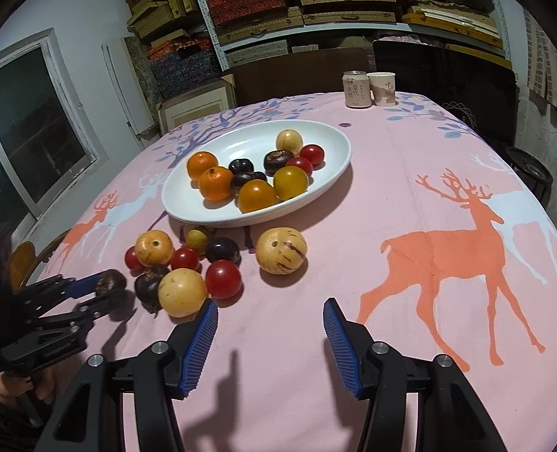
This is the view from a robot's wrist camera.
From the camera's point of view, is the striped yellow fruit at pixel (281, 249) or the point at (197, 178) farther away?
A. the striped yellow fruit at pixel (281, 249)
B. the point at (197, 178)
B

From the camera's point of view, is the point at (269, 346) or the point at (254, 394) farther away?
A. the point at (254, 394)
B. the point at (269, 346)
B

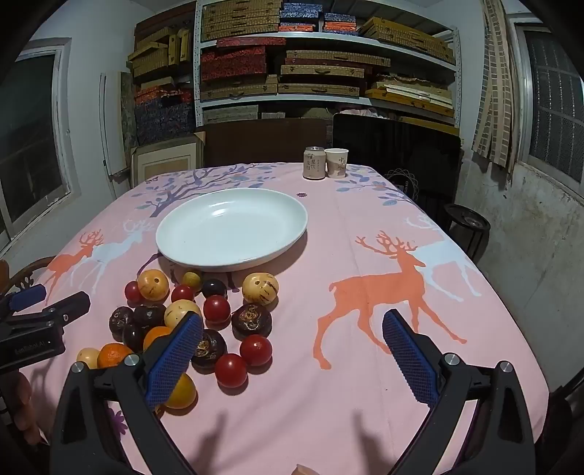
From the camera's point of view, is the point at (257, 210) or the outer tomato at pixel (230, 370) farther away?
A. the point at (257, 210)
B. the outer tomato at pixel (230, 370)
A

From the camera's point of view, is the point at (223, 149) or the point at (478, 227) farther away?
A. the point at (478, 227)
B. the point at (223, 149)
B

